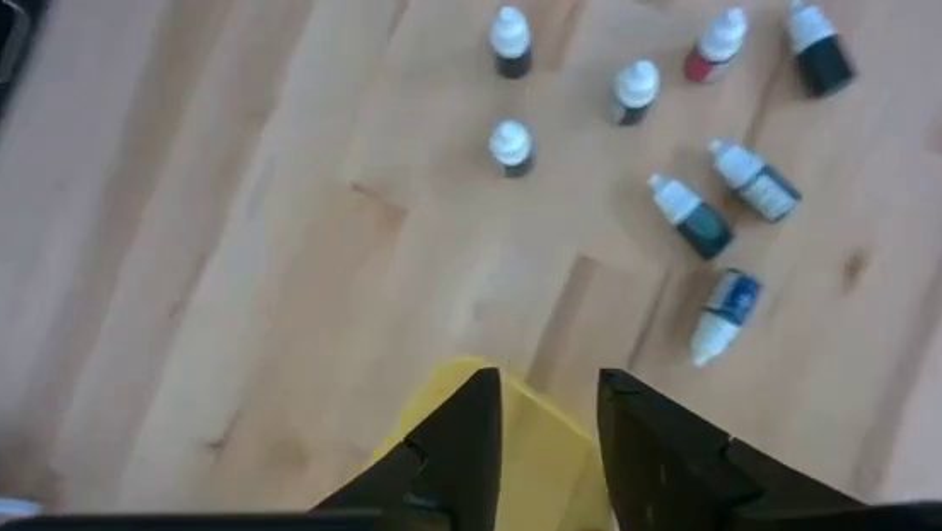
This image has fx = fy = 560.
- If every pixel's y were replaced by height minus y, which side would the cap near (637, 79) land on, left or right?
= right
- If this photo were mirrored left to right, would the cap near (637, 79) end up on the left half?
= yes
